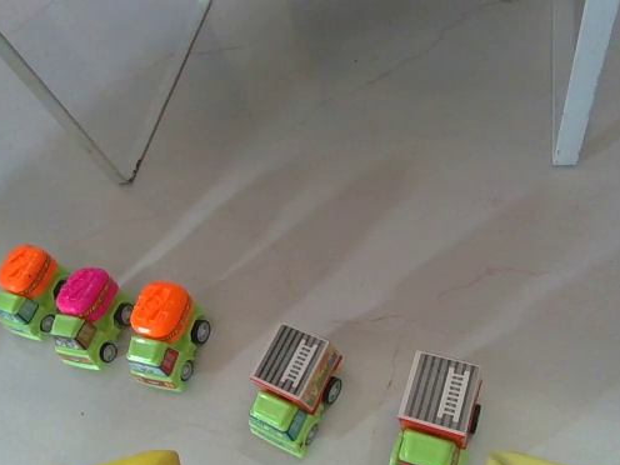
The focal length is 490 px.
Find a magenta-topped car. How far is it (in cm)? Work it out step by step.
Position in the image: (94, 306)
Edges: (80, 367), (102, 269)
Span in pixels = sqrt((102 - 80)^2 + (367 - 269)^2) = 100 px
Actual span ≈ 5.5 cm
Depth = focal length * actual span / span in pixels = 490 * 5.5 / 100 = 26.9 cm
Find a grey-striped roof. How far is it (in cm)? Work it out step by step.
Position in the image: (444, 384)
Edges: (408, 382), (474, 401)
Span in pixels = sqrt((474 - 408)^2 + (401 - 382)^2) = 69 px
Actual span ≈ 2.5 cm
Depth = focal length * actual span / span in pixels = 490 * 2.5 / 69 = 17.8 cm
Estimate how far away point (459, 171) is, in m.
0.276
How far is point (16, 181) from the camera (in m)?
0.377
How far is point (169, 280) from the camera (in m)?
0.294
